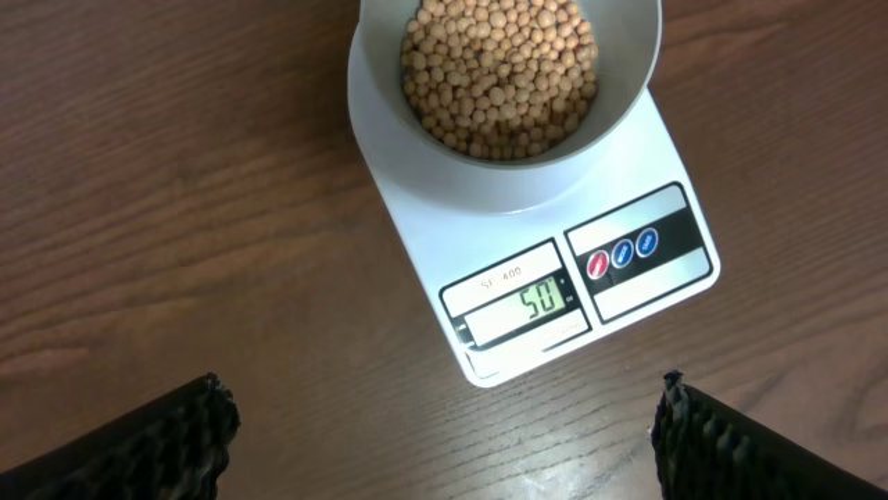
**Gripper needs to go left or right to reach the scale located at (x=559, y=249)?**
Horizontally, the scale is offset from the gripper to the right.

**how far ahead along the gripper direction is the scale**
The remaining forward travel before the fingers are even with the scale is 14.5 centimetres.

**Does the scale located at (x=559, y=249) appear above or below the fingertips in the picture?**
In the picture, the scale located at (x=559, y=249) is above the fingertips.

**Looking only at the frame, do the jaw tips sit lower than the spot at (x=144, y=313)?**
Yes.

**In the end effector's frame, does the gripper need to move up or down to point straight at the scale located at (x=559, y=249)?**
To aim directly at the scale located at (x=559, y=249), the end effector must shift, in its own frame, down.

